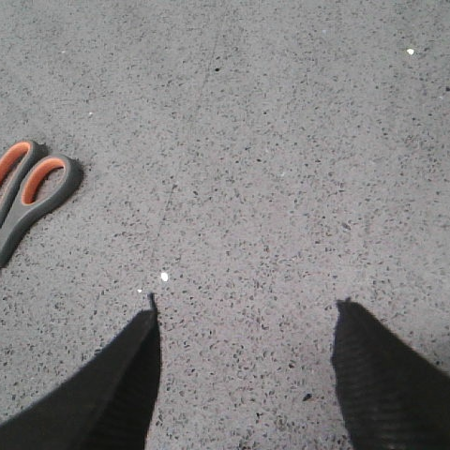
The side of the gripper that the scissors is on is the left.
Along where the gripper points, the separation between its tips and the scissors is 25.4 cm.
